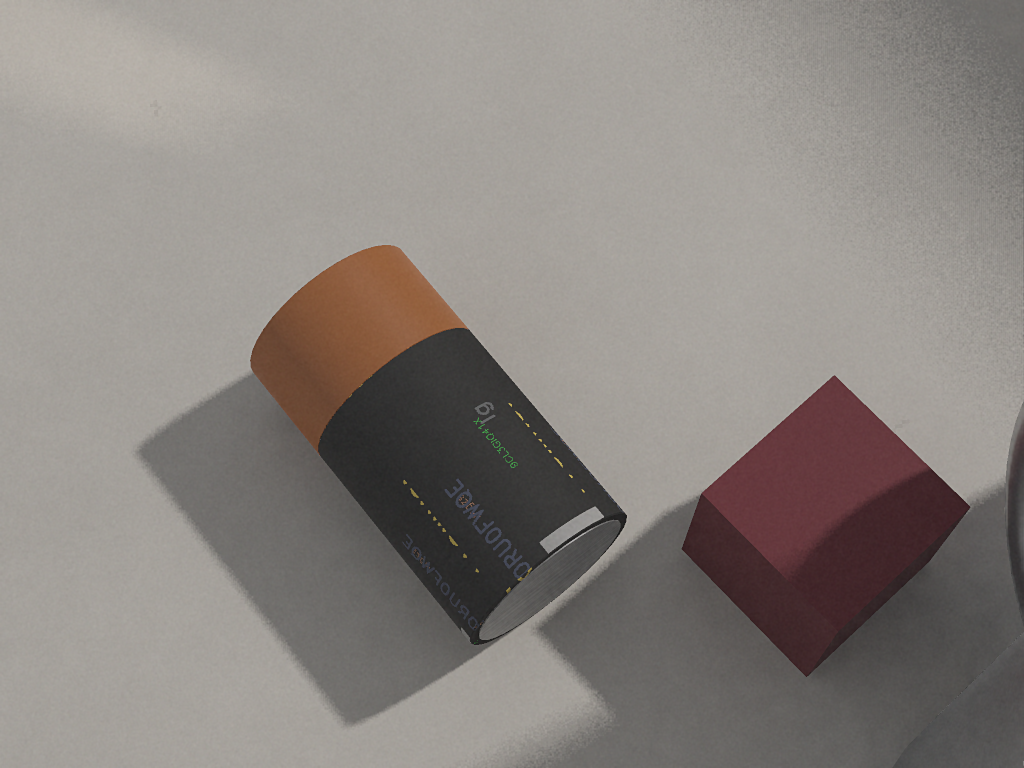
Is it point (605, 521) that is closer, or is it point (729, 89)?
point (605, 521)

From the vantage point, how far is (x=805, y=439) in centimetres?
32.4

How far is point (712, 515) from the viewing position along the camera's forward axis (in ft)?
1.061

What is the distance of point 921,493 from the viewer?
0.321 m

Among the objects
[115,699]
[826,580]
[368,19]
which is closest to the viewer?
[826,580]

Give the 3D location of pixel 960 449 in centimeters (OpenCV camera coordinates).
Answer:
(7.9, 1.2, 35.7)

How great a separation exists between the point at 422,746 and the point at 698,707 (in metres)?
0.047

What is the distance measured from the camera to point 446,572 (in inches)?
12.60

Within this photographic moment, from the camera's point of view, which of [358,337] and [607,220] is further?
[607,220]

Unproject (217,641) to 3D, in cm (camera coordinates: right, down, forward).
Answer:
(-5.0, 4.4, 34.1)

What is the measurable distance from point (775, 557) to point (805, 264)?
0.073m

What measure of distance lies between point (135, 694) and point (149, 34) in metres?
0.128

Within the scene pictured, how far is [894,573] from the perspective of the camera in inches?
12.46

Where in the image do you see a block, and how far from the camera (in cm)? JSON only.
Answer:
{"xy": [821, 524], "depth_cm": 31.9}

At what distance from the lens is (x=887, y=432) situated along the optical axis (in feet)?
1.067

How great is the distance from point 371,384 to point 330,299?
0.016 metres

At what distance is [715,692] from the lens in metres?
0.340

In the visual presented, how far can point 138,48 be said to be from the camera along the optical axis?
0.383m
